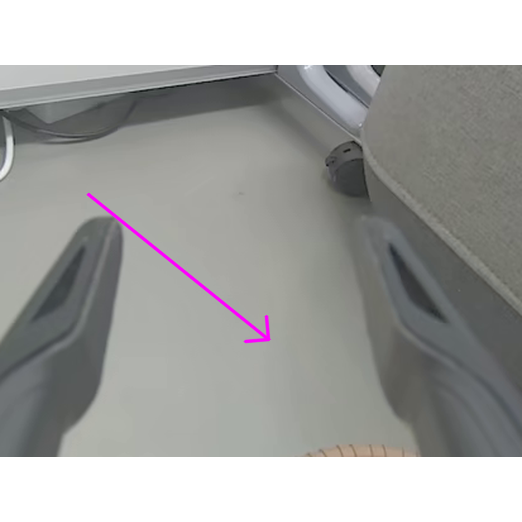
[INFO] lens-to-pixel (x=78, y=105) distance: 67.2 cm
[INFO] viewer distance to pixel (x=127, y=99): 71.8 cm
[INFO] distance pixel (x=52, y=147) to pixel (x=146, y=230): 15.5 cm
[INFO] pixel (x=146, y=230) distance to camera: 58.9 cm
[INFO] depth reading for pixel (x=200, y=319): 53.1 cm
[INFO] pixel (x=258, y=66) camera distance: 72.6 cm
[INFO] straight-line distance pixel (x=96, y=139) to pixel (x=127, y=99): 7.7 cm
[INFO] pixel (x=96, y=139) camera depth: 67.2 cm
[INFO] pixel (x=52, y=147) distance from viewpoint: 64.6 cm
